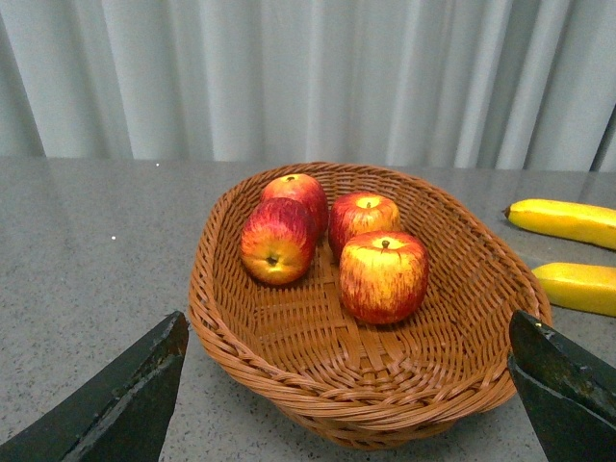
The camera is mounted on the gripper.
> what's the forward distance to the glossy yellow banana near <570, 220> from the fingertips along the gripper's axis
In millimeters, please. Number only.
308
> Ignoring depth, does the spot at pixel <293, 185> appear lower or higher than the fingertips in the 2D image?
higher
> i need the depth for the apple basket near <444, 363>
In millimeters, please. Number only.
259
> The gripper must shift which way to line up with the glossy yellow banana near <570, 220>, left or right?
right
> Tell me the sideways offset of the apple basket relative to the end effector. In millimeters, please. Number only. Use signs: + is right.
+84
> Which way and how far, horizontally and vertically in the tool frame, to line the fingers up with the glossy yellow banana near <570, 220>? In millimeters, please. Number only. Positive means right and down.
(+292, +133)
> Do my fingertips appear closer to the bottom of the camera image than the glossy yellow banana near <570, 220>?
yes
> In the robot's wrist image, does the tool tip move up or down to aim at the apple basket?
down
